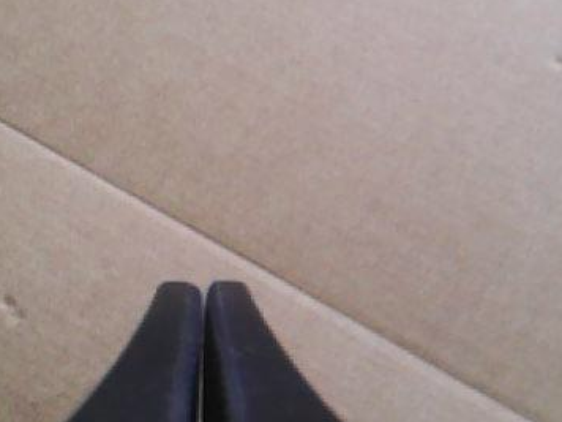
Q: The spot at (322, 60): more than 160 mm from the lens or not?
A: Yes
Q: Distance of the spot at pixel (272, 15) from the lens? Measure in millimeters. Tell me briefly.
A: About 313 mm.
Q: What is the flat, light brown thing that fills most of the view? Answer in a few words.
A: Cardboard
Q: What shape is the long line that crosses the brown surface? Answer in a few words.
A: A straight diagonal line
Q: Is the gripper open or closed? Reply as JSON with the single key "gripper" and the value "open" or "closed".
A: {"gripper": "closed"}
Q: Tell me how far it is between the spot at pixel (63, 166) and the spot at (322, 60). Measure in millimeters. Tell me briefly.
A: Estimated: 112 mm.
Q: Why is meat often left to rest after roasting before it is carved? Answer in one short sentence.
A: Resting helps the meat keep its juices when it is cut.
